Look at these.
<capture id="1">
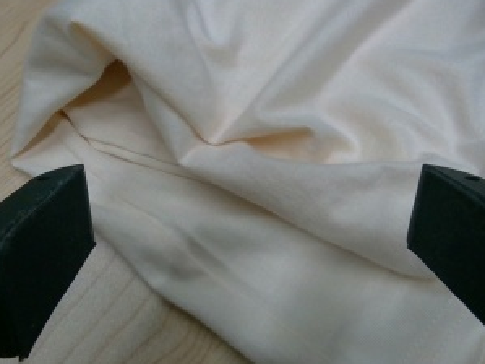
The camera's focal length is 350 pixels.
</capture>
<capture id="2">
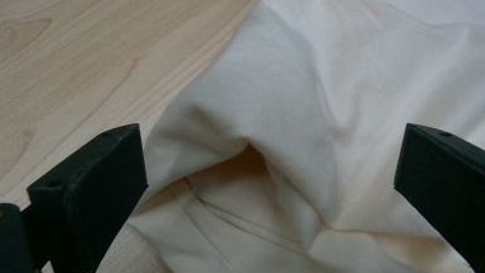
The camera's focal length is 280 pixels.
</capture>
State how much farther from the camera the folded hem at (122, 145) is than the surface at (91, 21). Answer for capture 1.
roughly 35 mm
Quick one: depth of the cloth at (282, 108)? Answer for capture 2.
roughly 101 mm
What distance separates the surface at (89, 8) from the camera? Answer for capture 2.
roughly 175 mm
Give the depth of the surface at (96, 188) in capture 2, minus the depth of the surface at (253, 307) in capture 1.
-57 mm
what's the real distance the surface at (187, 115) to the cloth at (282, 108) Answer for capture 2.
roughly 35 mm
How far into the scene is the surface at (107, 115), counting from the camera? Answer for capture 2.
roughly 142 mm
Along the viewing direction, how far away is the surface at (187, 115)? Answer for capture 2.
roughly 98 mm
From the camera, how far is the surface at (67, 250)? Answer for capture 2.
roughly 62 mm
